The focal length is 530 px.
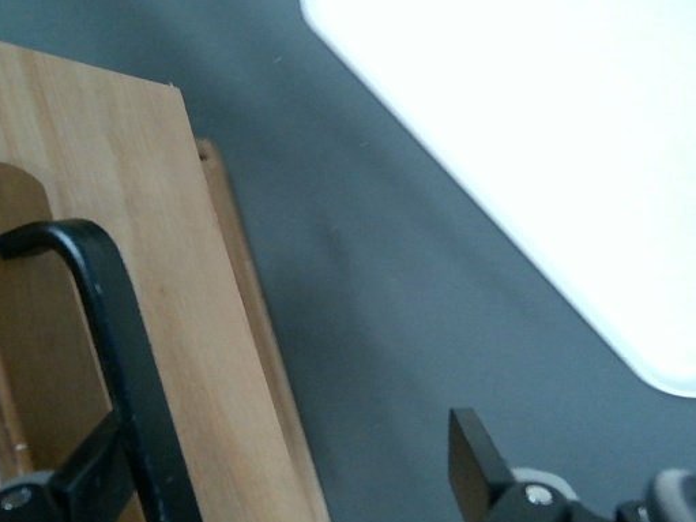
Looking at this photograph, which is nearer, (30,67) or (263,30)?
(30,67)

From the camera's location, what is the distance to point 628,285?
1.109ft

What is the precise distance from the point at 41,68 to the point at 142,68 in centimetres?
27.6

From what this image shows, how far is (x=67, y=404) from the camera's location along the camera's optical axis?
15.3cm

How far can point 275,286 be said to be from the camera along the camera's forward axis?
427 millimetres

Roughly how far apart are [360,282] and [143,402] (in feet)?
0.905

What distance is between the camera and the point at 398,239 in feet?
1.263

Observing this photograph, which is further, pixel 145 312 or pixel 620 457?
pixel 620 457

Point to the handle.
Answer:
(132, 360)

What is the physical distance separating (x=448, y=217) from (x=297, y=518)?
0.217m

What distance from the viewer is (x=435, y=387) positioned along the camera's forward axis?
1.292 feet

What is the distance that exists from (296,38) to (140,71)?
0.150m

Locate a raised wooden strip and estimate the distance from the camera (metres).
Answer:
(10, 319), 0.146 metres

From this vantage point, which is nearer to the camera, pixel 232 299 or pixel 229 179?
pixel 232 299

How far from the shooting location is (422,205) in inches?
14.74

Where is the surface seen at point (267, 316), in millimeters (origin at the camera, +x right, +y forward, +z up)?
(-66, 432, -46)

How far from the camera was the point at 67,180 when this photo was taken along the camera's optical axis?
0.183 metres

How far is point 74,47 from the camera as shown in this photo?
0.459m

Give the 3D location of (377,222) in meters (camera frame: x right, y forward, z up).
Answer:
(0.022, 0.388, 0.028)
